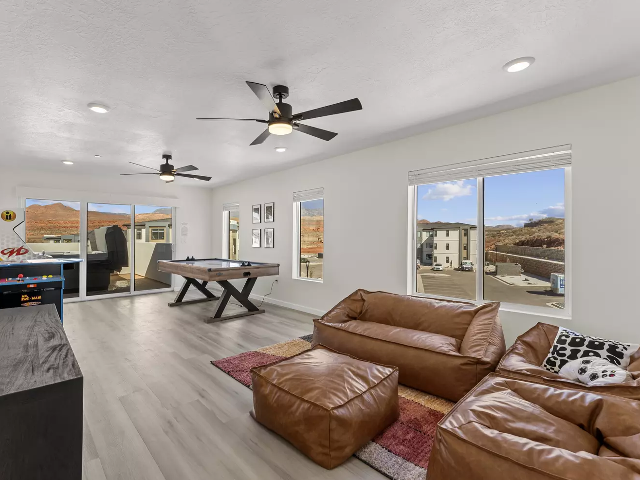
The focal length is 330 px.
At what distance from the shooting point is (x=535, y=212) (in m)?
3.46

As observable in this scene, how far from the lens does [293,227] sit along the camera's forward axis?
224 inches

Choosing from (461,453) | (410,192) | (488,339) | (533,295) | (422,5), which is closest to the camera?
(461,453)

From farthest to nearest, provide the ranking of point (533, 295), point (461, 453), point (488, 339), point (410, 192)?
point (410, 192) → point (533, 295) → point (488, 339) → point (461, 453)

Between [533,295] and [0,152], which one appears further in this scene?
[0,152]

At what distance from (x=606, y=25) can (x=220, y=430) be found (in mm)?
3389

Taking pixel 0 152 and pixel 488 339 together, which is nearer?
pixel 488 339

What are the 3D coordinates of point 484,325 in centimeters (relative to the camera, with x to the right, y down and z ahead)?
(135, 71, 281)

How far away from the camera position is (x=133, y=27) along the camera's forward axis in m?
1.90

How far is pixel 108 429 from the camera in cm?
194

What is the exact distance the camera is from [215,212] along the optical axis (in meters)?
7.65

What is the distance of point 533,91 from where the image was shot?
3004mm

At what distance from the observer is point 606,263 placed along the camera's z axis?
9.69 feet

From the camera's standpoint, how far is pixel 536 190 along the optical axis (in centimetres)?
345

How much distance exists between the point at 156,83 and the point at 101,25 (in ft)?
2.26

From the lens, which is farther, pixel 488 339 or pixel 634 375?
pixel 488 339

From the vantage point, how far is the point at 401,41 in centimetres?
219

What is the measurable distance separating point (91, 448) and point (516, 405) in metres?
2.34

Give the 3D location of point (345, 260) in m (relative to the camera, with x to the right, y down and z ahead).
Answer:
(0.36, 0.31, 4.86)

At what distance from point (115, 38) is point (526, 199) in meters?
3.80

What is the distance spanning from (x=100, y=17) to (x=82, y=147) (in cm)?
305

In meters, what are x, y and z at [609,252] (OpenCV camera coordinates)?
(2.39, 0.11, 2.94)

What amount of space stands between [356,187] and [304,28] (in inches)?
112
